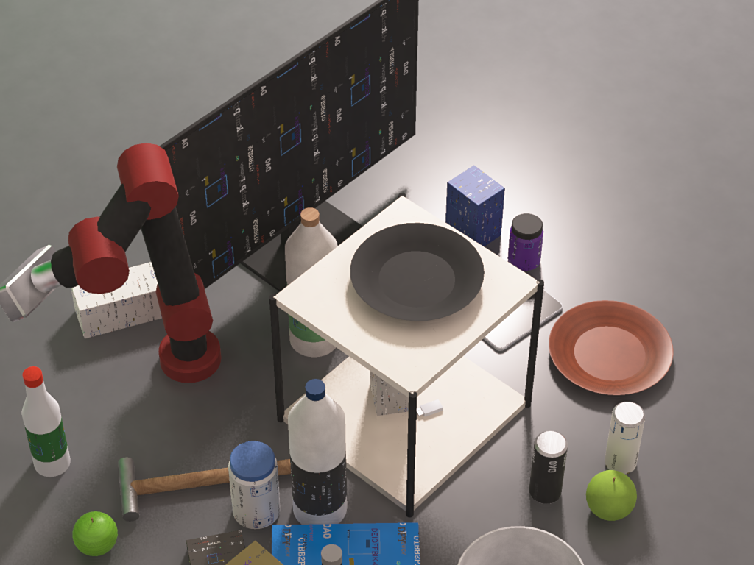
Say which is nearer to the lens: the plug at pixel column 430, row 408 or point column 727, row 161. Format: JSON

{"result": "plug at pixel column 430, row 408"}

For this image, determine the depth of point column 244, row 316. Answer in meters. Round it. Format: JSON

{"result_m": 3.1}

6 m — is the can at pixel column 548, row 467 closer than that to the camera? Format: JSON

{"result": true}

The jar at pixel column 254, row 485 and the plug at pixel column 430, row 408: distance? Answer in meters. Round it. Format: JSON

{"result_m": 0.4}

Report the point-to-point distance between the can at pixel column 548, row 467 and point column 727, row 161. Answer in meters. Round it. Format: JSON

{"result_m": 0.9}

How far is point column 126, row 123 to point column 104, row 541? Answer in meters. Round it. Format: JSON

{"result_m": 1.0}

